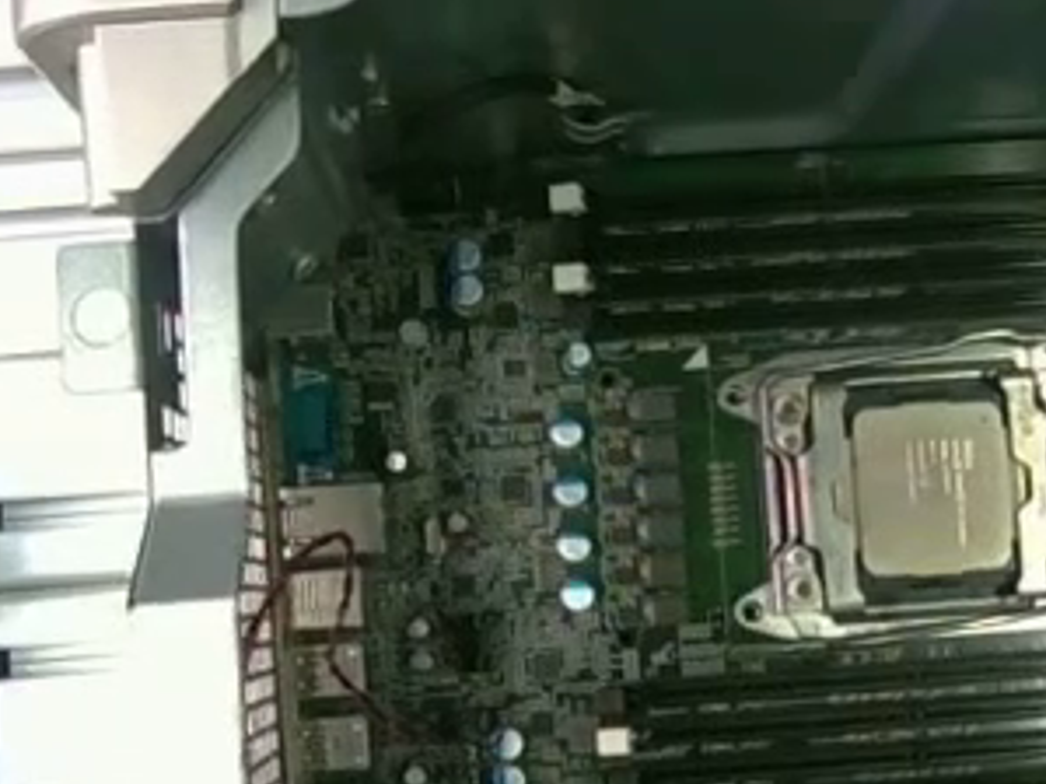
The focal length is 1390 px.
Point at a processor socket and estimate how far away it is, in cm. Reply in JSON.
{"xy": [925, 488], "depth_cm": 35.3}
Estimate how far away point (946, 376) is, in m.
0.355
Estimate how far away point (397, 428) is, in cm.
35.8
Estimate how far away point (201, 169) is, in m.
0.223
